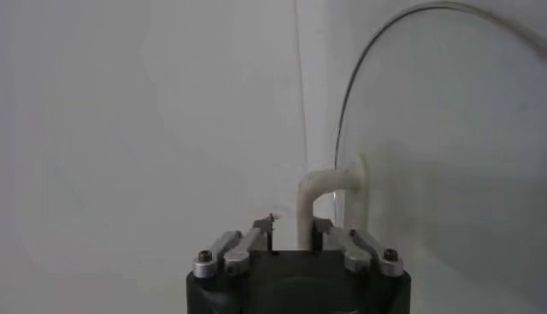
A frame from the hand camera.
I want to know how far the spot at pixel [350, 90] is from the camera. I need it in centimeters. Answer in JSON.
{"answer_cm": 28}
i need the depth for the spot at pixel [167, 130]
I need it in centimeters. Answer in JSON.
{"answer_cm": 46}
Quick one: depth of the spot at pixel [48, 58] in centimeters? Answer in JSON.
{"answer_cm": 42}
